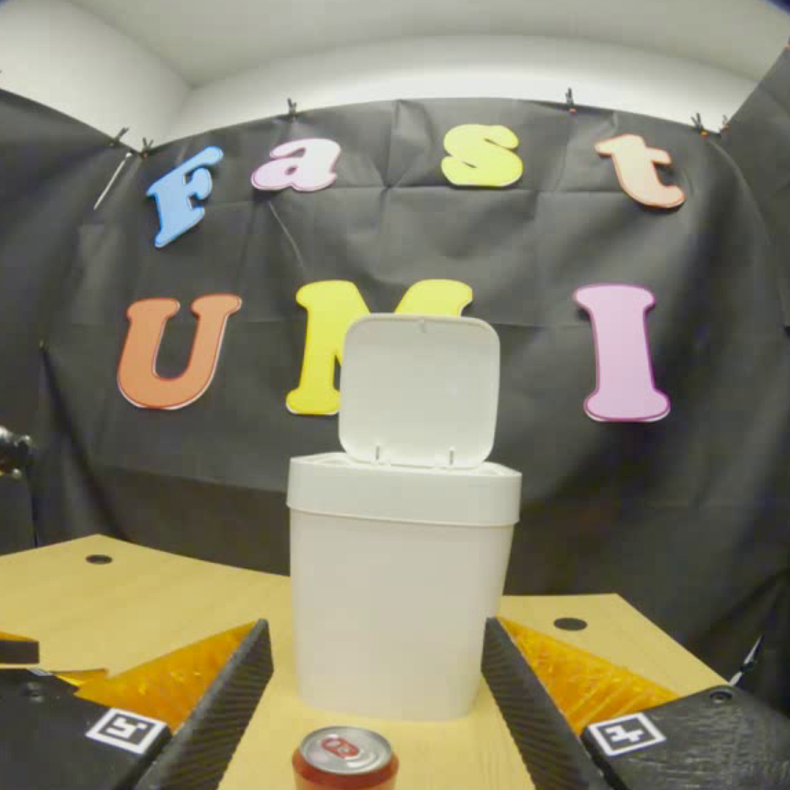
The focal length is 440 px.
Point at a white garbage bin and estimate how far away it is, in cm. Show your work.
Position in the image: (401, 586)
Edge pixels: (291, 517), (518, 517)
Apparent size = 518 - 291 = 227 px
Real size ≈ 18.9 cm
Distance from the camera = focal length · real size / apparent size = 440 · 18.9 / 227 = 36.6 cm
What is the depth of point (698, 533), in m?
0.675
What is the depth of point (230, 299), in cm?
88.8
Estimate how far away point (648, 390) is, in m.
0.682
